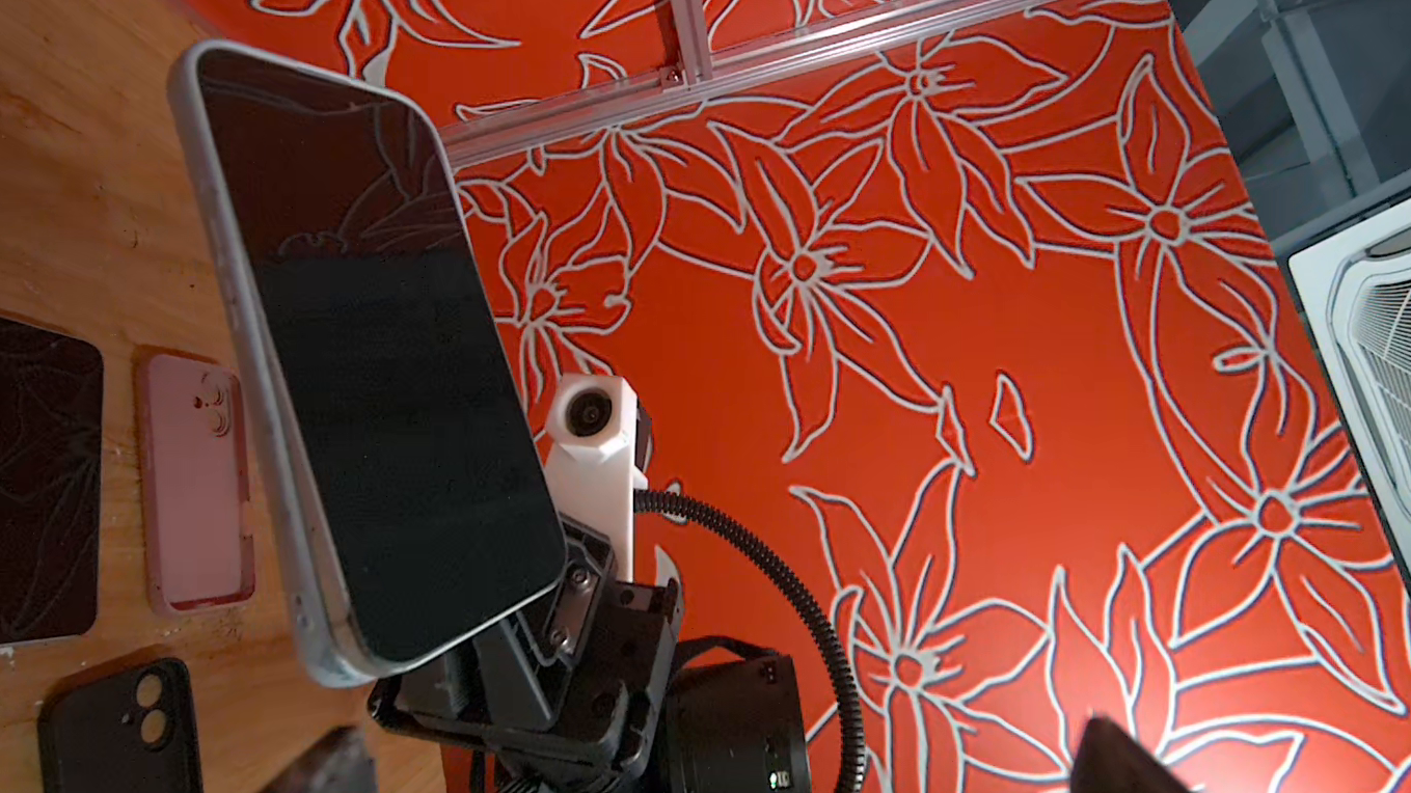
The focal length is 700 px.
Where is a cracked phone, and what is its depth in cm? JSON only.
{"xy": [14, 537], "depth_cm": 32.9}
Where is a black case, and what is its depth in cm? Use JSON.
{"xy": [125, 792], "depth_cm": 35.6}
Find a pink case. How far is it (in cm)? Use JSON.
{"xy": [187, 390], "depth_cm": 45.3}
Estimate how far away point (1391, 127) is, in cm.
221.4
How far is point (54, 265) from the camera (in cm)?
38.8
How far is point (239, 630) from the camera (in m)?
0.455
